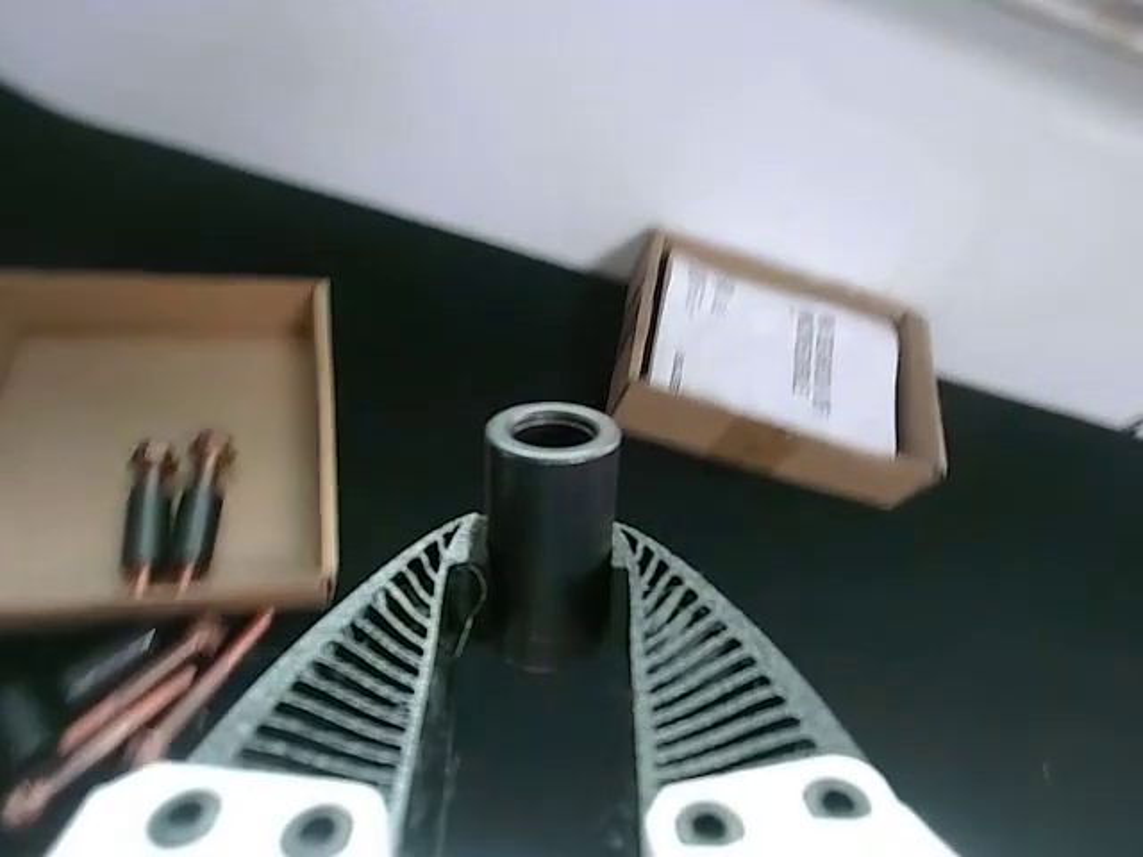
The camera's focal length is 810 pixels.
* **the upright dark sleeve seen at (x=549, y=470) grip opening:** 19 millimetres.
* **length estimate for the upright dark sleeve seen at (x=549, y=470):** 42 millimetres.
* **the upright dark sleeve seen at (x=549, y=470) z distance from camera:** 115 millimetres.
